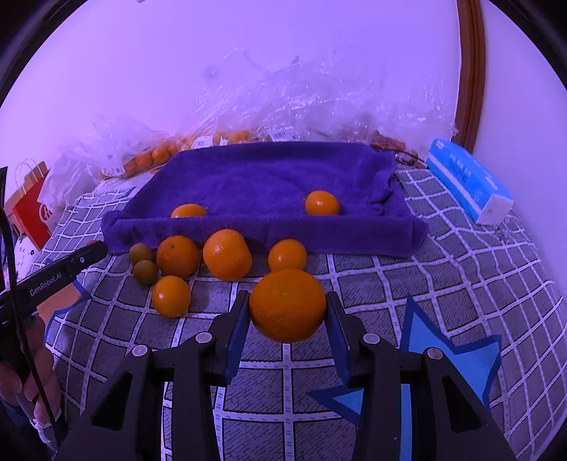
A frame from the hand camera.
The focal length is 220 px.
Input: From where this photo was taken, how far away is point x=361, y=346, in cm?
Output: The camera is 7.0 cm from point x=361, y=346.
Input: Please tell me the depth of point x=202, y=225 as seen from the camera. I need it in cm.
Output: It's 19.0 cm away.
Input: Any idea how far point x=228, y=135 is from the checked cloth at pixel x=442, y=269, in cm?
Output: The distance is about 40.6 cm.
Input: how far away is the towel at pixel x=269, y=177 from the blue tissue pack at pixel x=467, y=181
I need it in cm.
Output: It comes to 29.4 cm.
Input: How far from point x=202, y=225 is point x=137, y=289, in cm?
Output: Around 9.4 cm, point to point.
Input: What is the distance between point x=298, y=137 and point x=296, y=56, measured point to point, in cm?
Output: approx 21.9 cm
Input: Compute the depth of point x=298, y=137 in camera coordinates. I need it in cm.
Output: I'd estimate 34.7 cm.
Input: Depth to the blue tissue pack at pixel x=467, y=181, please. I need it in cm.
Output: Its depth is about 22.2 cm.
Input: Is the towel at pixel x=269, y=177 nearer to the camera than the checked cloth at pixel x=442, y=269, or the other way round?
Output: The checked cloth, I think.
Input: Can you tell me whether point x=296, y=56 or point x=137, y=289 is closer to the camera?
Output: It's point x=137, y=289.
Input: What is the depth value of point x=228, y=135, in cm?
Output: 37.6 cm.
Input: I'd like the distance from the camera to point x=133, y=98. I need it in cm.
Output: 36.8 cm from the camera.
